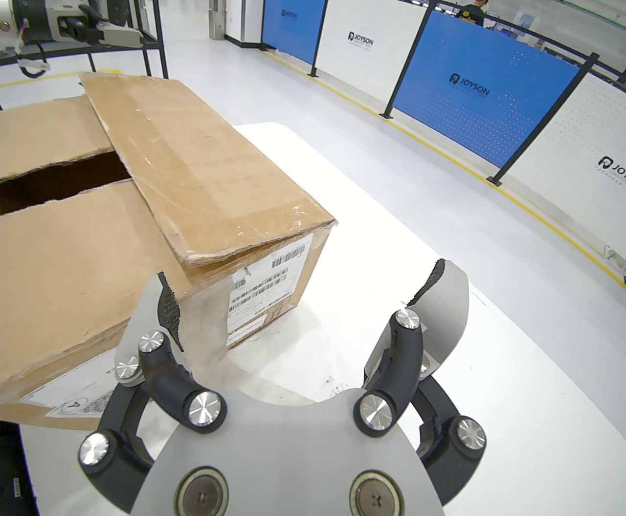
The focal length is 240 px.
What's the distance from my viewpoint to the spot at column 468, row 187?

2.00 meters.

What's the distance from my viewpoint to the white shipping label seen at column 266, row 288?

0.21 meters.

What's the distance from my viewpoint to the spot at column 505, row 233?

1.66 meters.

